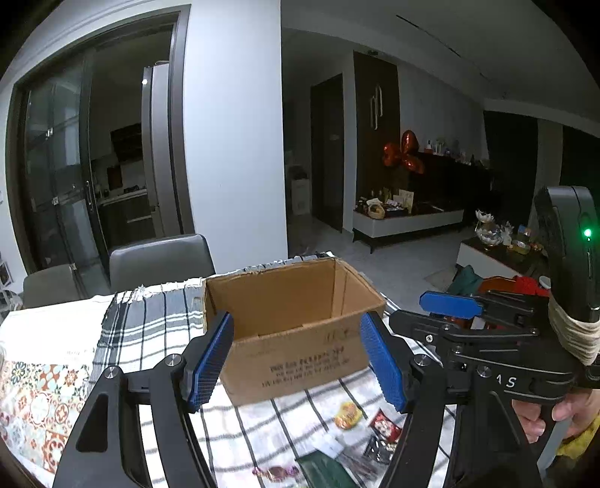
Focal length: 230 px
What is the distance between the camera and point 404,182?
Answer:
245.6 cm
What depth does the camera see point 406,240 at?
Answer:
274.1 cm
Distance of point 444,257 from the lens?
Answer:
229.0 cm
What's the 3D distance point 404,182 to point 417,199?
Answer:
37.0 cm
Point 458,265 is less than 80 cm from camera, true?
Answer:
no
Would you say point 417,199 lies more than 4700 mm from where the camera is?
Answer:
no
